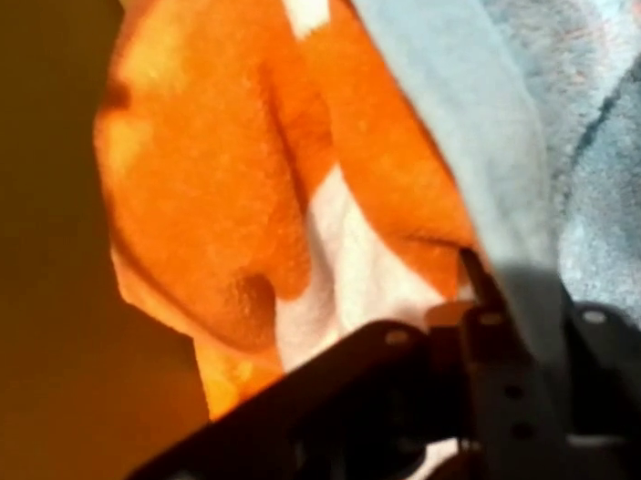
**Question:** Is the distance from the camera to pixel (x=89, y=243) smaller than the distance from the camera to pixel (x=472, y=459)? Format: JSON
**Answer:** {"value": false}

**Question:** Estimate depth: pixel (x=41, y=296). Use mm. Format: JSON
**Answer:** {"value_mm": 245}

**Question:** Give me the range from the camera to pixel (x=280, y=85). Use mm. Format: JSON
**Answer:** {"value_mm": 186}

